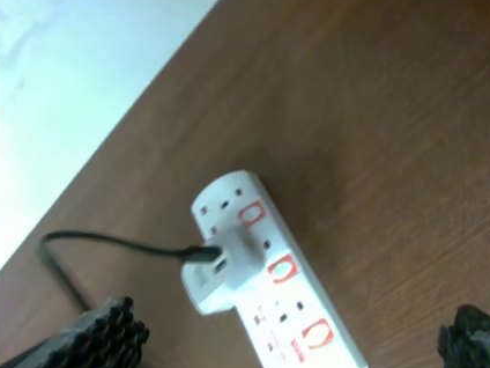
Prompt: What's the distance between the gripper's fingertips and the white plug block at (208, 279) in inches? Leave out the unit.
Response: 8.1

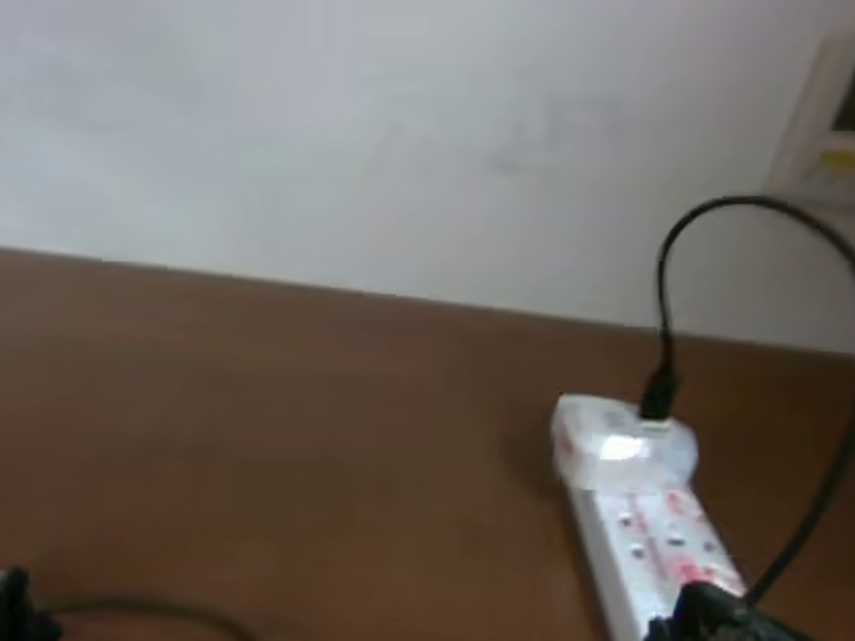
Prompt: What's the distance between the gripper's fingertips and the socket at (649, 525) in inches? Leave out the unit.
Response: 11.3

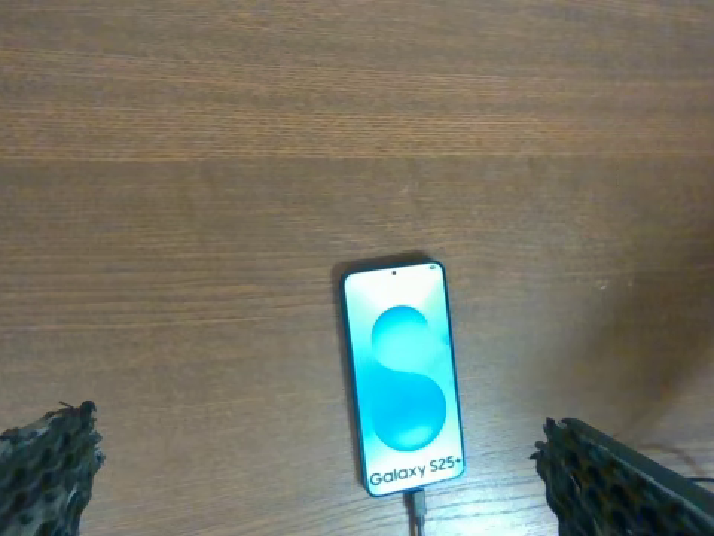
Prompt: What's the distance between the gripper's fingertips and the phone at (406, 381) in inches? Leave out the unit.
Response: 9.7

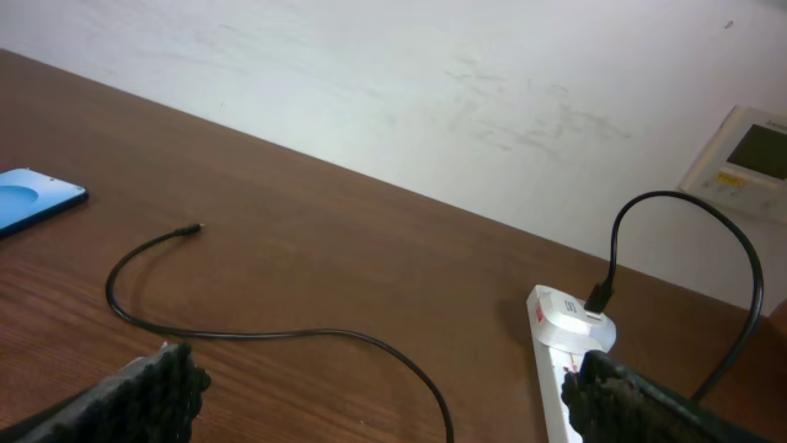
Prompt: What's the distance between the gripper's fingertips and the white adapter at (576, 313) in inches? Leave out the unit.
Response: 12.3

